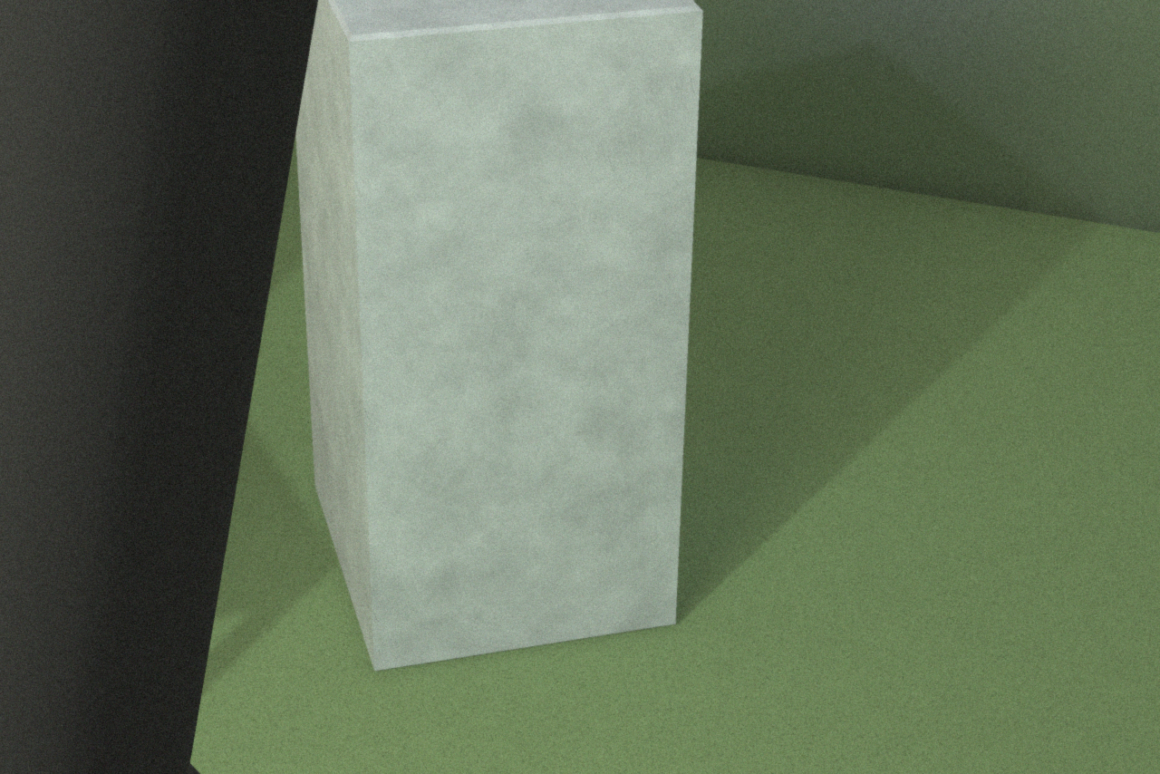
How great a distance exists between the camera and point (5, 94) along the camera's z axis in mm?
368

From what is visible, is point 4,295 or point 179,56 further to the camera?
point 4,295

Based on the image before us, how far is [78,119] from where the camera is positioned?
0.36 metres

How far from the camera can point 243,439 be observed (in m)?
0.43

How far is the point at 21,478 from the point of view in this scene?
1.321ft

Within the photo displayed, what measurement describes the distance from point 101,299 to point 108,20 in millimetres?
52

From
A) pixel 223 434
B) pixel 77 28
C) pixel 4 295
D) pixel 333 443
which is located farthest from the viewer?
pixel 333 443

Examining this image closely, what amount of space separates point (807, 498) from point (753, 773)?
0.48 meters

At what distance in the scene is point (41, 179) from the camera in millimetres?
372

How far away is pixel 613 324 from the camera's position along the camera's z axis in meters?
2.07

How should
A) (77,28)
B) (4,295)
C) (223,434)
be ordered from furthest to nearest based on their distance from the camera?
(223,434) → (4,295) → (77,28)

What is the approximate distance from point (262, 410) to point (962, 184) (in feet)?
3.63

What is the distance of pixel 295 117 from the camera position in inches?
15.45

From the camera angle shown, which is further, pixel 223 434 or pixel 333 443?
pixel 333 443

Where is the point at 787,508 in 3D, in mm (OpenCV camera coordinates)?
(231, 136, 2468)

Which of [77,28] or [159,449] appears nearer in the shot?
[77,28]

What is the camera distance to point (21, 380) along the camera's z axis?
0.39 meters

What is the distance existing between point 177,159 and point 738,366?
2388 mm

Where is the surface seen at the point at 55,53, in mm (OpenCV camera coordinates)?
(-85, -54, 359)

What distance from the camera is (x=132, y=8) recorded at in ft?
1.16

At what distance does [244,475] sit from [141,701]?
6.877 feet

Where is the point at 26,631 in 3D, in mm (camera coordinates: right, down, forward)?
(-105, 46, 420)

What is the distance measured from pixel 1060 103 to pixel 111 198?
2.80 metres
